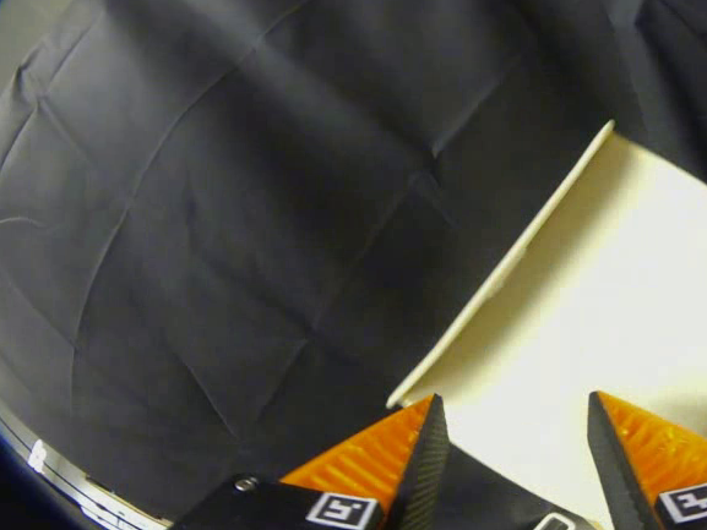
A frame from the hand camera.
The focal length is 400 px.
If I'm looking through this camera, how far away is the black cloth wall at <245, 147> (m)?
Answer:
0.604 m.
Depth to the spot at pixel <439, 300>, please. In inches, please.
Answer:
25.3 in.
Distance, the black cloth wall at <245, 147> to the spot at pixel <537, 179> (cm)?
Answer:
49.7 cm.
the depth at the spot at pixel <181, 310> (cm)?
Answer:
62.6 cm.
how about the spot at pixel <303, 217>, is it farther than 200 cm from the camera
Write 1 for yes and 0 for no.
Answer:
0
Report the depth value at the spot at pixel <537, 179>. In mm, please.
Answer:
626 mm.
